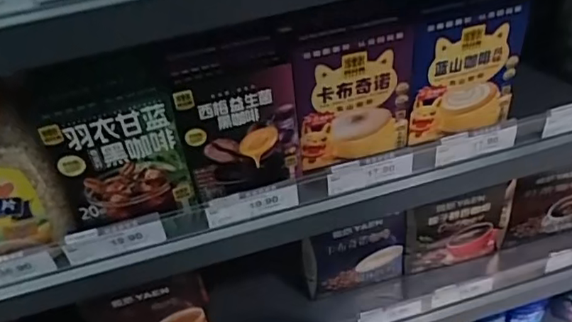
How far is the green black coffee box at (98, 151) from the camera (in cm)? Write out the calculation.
Endpoints: (85, 60), (126, 218)
Real span ≈ 16.8 cm
Apparent span = √((126 - 85)² + (218 - 60)²) = 163 px
Focal length ≈ 550 px
Distance = focal length · real span / apparent span = 550 · 16.8 / 163 = 56.7 cm
